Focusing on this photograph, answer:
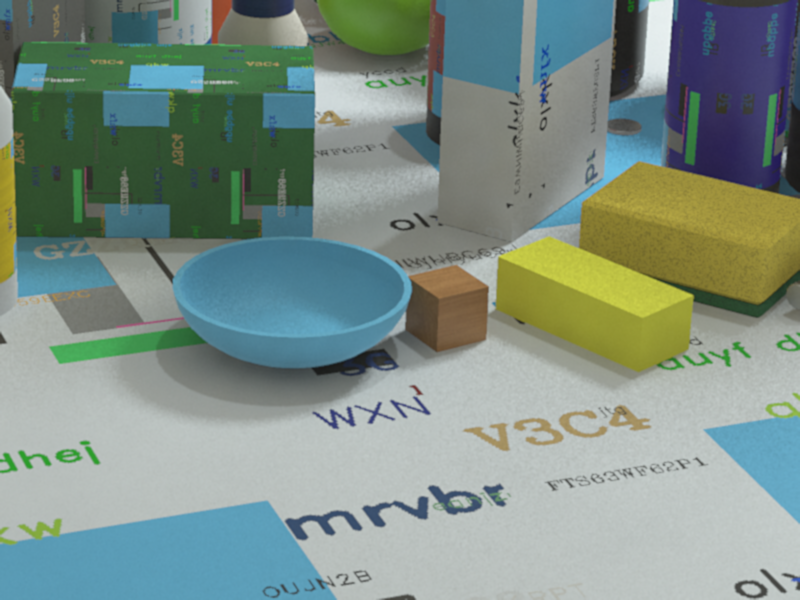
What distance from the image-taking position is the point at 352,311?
1201mm

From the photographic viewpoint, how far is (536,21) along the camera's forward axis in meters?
1.253

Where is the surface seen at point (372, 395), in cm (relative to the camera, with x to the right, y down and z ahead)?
(-1.1, 3.9, 114.5)

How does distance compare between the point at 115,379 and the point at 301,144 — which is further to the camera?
the point at 301,144

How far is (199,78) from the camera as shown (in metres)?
1.266

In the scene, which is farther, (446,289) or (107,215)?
(107,215)

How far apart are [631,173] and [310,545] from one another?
315 millimetres

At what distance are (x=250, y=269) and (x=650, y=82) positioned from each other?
1.141 ft

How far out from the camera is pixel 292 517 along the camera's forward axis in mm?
1052

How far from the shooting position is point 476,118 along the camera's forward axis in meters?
1.273

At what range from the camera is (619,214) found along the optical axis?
48.74 inches

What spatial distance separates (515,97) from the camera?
1.258 m

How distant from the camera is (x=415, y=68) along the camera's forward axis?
4.888 ft

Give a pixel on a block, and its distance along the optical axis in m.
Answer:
(594, 303), 1.178 m

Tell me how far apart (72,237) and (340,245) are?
0.139m

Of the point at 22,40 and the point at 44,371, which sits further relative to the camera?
the point at 22,40

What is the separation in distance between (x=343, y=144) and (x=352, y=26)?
0.110 meters

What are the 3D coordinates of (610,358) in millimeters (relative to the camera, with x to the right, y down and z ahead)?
(88, 25, 1181)

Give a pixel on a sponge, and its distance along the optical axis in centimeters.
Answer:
(697, 235), 122.2 centimeters
